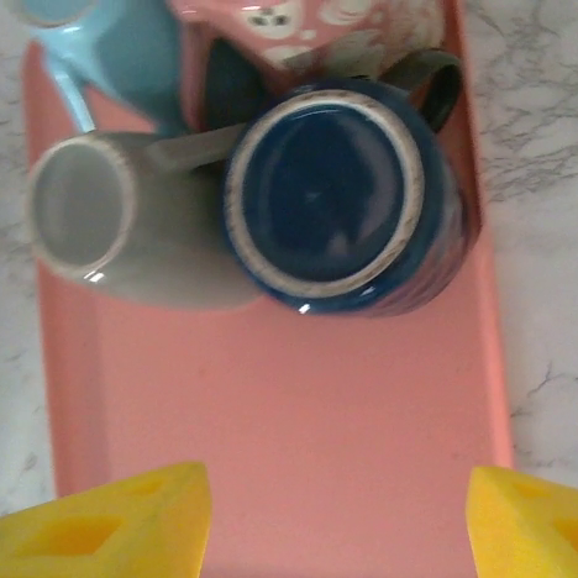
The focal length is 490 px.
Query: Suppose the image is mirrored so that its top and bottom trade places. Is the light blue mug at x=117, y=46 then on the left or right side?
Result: Left.
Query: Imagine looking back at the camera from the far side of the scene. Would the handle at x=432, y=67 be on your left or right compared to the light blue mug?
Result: Left.
